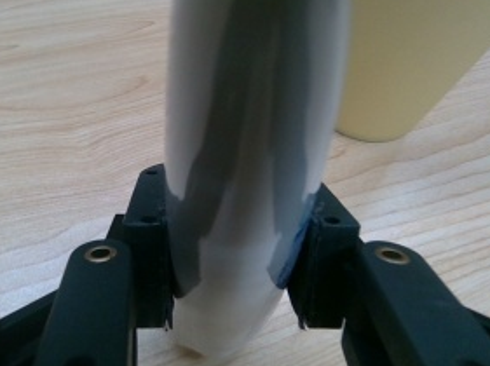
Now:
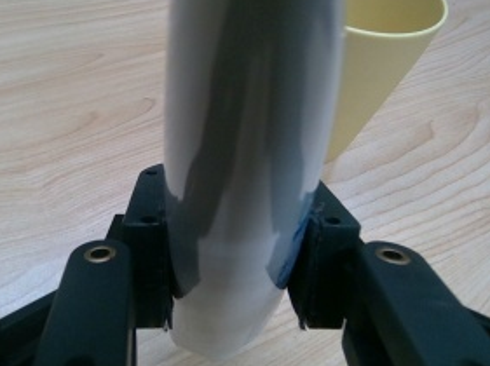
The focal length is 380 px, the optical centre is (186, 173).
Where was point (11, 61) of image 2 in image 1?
[61, 25]
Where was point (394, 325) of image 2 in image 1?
on the gripper
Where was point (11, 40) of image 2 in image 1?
[61, 6]
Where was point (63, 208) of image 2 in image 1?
[109, 168]
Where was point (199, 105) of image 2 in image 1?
on the gripper
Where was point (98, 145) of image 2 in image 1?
[147, 108]
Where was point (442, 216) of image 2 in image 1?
out of view
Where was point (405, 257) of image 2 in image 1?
on the gripper
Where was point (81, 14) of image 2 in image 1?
out of view
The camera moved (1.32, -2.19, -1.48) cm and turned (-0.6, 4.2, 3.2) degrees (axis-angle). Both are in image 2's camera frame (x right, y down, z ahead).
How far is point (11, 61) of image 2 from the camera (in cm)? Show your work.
Match in image 1: (61, 25)
Lens distortion: small
Corrected for the turn = (61, 25) rotated by (0.6, -4.2, -3.2) degrees = (20, 24)
Parallax in y = 24 - 61 = -37 px
Pixels from centre = 24 - 173 = -149 px
Depth = (focal length × move down - pixels from centre × move ahead) / parallax = (380 × (-2.19) - (-149) × (-1.48)) / (-37) = (-832.2 - 220.52) / (-37) = -1052.72 / (-37) = 28.5 cm
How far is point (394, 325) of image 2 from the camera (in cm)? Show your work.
Match in image 1: it moves with the camera, so can't triangulate
Depth by eye ≈ 5.6 cm
